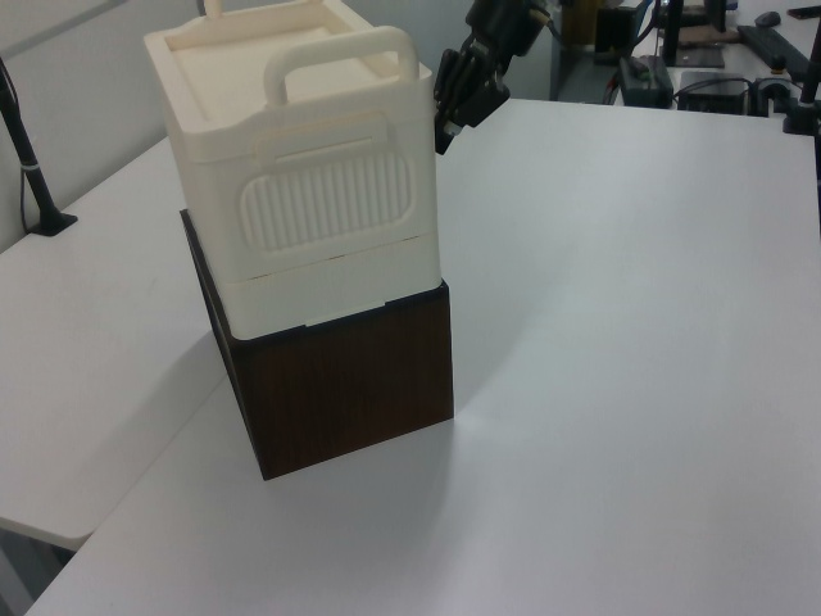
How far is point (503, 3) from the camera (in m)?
0.772
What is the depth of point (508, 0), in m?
0.770
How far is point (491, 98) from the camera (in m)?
0.788
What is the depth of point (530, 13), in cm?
78.1
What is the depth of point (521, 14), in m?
0.774
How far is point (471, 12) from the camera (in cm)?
79.7
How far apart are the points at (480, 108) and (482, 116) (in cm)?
1.2
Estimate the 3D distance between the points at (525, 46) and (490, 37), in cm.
3.7
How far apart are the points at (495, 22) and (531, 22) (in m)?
0.037
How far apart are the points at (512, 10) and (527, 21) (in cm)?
1.9
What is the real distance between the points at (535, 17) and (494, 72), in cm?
6.6
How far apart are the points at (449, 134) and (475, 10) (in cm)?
12.5
